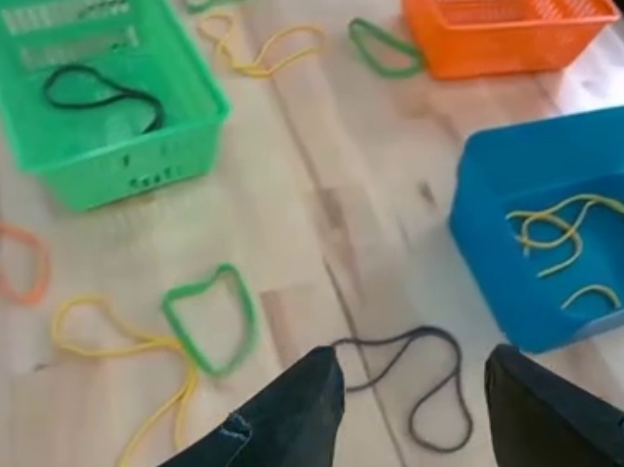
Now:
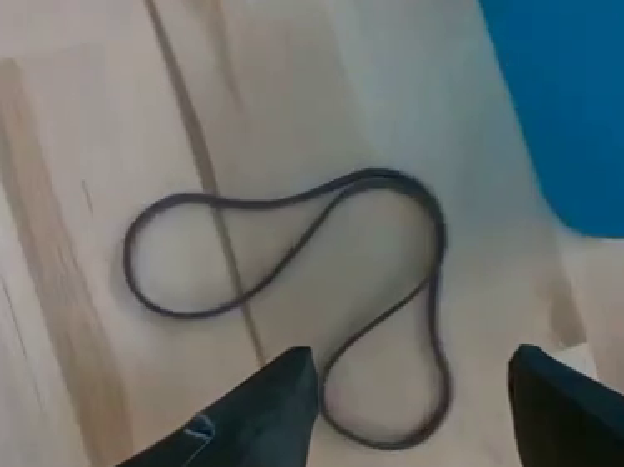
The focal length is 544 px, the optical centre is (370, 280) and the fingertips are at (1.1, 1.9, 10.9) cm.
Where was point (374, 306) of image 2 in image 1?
[431, 384]
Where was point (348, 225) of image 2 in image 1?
[416, 350]
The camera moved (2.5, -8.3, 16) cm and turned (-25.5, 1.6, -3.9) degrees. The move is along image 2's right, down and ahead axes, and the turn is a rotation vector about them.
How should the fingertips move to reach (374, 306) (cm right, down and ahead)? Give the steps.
Same point in image 1: (431, 384)
Lens distortion: small
Corrected for the turn = (431, 384) rotated by (25.5, -1.6, 3.9) degrees = (417, 141)
Parallax in y = 141 - 306 = -165 px
Pixels from centre = 141 - 280 = -139 px
Depth = (focal length * move down - pixels from centre * move ahead) / parallax = (544 * (-8.3) - (-139) * 16) / (-165) = (-4515.2 - (-2224)) / (-165) = -2291.2 / (-165) = 13.9 cm
Right of the camera = (x - centre x) * depth / focal length = (374 - 370) * 13.9 / 544 = 0.1 cm
Down from the camera = (y - centre y) * depth / focal length = (306 - 280) * 13.9 / 544 = 0.7 cm
Offset = (right, down, depth) - fingertips = (0.1, 0.7, 13.9) - (1.1, 1.9, 10.9) = (-1.0, -1.2, 3.0) cm
Is that point where the fingertips would close? no
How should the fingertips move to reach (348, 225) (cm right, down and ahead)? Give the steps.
Same point in image 1: (416, 350)
Lens distortion: small
Corrected for the turn = (416, 350) rotated by (25.5, -1.6, 3.9) degrees = (406, 104)
Parallax in y = 104 - 225 = -121 px
Pixels from centre = 104 - 280 = -176 px
Depth = (focal length * move down - pixels from centre * move ahead) / parallax = (544 * (-8.3) - (-176) * 16) / (-121) = (-4515.2 - (-2816)) / (-121) = -1699.2 / (-121) = 14.0 cm
Right of the camera = (x - centre x) * depth / focal length = (348 - 370) * 14.0 / 544 = -0.6 cm
Down from the camera = (y - centre y) * depth / focal length = (225 - 280) * 14.0 / 544 = -1.4 cm
Offset = (right, down, depth) - fingertips = (-0.6, -1.4, 14.0) - (1.1, 1.9, 10.9) = (-1.7, -3.3, 3.1) cm
Is that point where the fingertips would close? no
